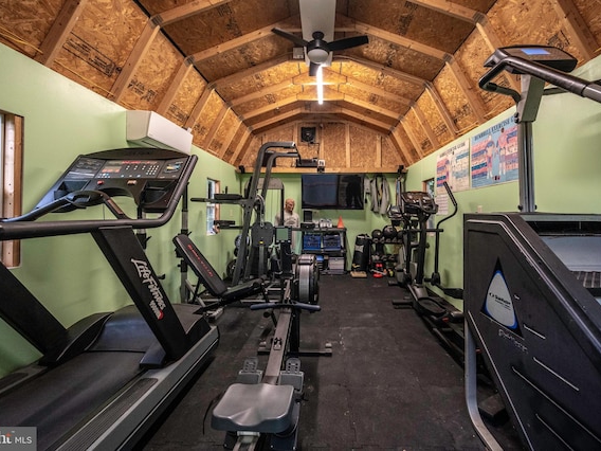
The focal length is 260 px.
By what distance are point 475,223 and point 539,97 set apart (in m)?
0.74

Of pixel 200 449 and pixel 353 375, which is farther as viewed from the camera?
pixel 353 375

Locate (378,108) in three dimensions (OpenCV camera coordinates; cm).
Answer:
(141, -213, 477)

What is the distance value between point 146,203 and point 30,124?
3.62 feet

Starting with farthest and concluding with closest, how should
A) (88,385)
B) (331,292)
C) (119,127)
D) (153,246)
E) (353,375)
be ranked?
(331,292) → (153,246) → (119,127) → (353,375) → (88,385)

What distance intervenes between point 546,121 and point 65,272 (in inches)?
158

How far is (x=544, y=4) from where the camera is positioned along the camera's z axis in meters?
1.99

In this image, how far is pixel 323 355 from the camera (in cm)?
238

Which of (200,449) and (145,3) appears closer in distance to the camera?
(200,449)

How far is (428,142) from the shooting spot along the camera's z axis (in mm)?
4517

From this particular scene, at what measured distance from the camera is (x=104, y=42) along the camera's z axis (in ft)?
7.56

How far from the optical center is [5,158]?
181 centimetres

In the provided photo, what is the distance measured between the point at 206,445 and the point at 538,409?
1595mm

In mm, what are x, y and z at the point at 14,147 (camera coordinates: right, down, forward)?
(-1977, -536, 1816)

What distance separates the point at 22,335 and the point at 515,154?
159 inches

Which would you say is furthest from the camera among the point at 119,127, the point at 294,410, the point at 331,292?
the point at 331,292

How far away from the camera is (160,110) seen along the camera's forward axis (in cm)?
313

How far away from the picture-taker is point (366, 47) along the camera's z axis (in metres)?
3.36

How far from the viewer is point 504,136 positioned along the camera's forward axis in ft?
8.55

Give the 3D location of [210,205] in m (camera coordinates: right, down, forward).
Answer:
(-1.64, -0.35, 4.75)

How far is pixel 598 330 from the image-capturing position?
0.77m

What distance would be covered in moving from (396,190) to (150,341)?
5.48 meters

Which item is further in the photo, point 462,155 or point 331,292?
point 331,292
